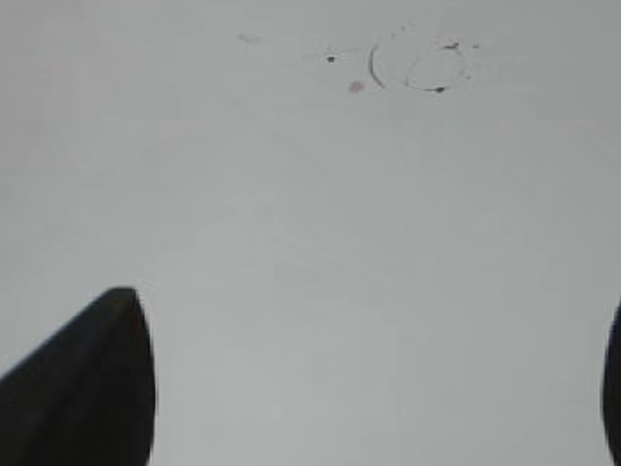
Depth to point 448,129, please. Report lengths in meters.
0.408 meters

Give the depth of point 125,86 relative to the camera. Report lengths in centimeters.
45.9 centimeters

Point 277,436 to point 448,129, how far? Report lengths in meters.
0.161 meters

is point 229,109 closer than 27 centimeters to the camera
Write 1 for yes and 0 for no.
0

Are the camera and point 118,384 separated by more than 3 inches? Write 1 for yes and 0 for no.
1

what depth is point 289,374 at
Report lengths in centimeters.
35.9 centimeters

